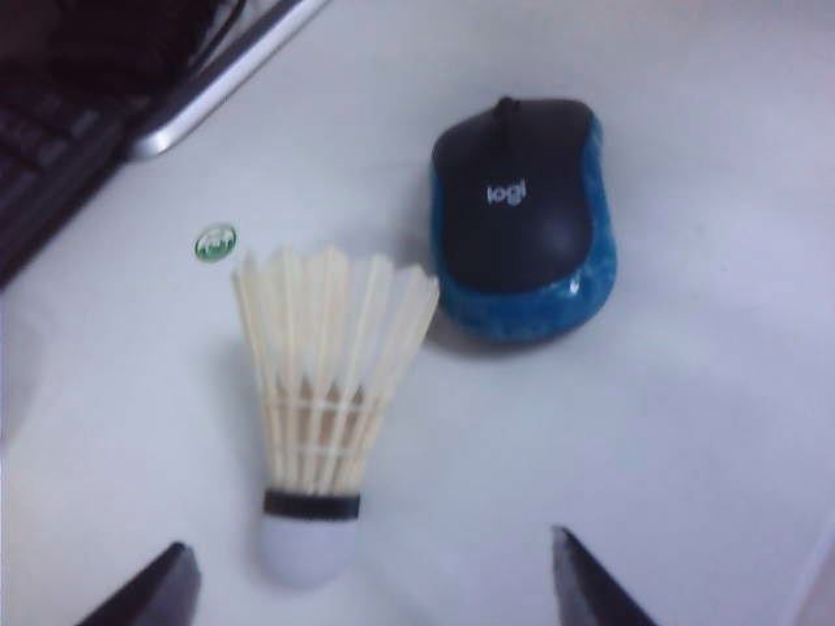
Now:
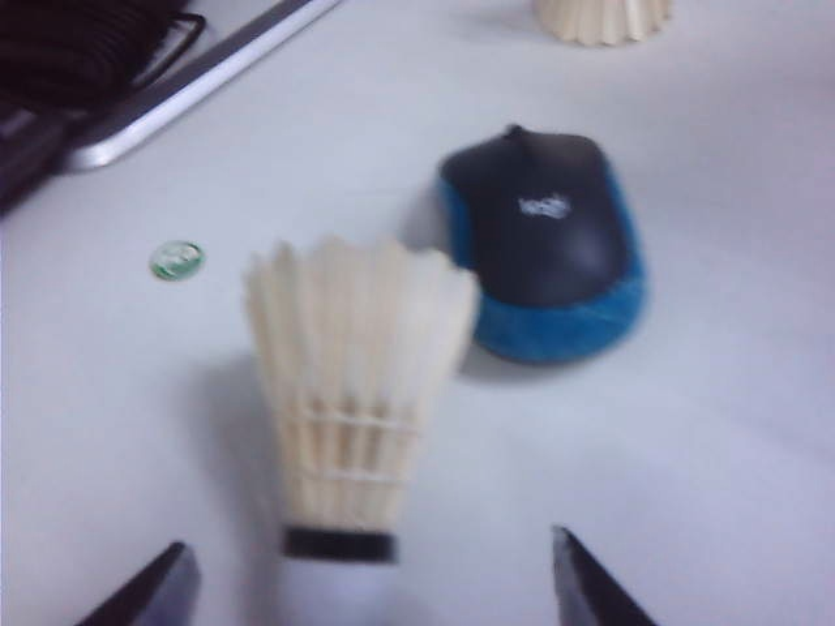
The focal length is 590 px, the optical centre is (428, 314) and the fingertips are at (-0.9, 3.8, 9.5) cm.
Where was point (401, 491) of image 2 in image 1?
[359, 461]
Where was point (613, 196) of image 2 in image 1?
[586, 174]
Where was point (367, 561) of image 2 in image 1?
[327, 520]
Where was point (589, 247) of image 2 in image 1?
[554, 230]
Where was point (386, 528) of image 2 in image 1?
[342, 493]
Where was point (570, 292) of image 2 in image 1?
[531, 278]
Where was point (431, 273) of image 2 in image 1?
[376, 275]
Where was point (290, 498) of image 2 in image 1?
[269, 466]
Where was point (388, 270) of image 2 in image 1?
[339, 274]
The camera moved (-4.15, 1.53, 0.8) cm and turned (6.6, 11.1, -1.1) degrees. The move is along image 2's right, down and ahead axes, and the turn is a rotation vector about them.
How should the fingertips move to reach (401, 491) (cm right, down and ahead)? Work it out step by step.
Same point in image 1: (359, 461)
Lens distortion: small
Corrected for the turn = (359, 461) rotated by (-6.6, -11.1, 1.1) degrees = (230, 542)
Shift in x = 230 - 401 = -171 px
Pixels from centre = 230 - 428 = -198 px
Depth = (focal length * move right - pixels from centre * move ahead) / shift = (590 * (-4.15) - (-198) * 0.8) / (-171) = (-2448.5 - (-158.4)) / (-171) = -2290.1 / (-171) = 13.4 cm
Right of the camera = (x - centre x) * depth / focal length = (401 - 428) * 13.4 / 590 = -0.6 cm
Down from the camera = (y - centre y) * depth / focal length = (491 - 314) * 13.4 / 590 = 4.0 cm
Offset = (right, down, depth) - fingertips = (-0.6, 4.0, 13.4) - (-0.9, 3.8, 9.5) = (0.3, 0.2, 3.9) cm
Would closing now pinch that exact spot? no
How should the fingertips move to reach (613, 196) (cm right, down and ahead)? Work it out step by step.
Same point in image 1: (586, 174)
Lens distortion: small
Corrected for the turn = (586, 174) rotated by (-6.6, -11.1, 1.1) degrees = (468, 249)
Shift in x = 468 - 613 = -145 px
Pixels from centre = 468 - 428 = 40 px
Depth = (focal length * move right - pixels from centre * move ahead) / shift = (590 * (-4.15) - 40 * 0.8) / (-145) = (-2448.5 - 32) / (-145) = -2480.5 / (-145) = 17.1 cm
Right of the camera = (x - centre x) * depth / focal length = (613 - 428) * 17.1 / 590 = 5.4 cm
Down from the camera = (y - centre y) * depth / focal length = (196 - 314) * 17.1 / 590 = -3.4 cm
Offset = (right, down, depth) - fingertips = (5.4, -3.4, 17.1) - (-0.9, 3.8, 9.5) = (6.3, -7.2, 7.6) cm
Would closing now pinch that exact spot? no
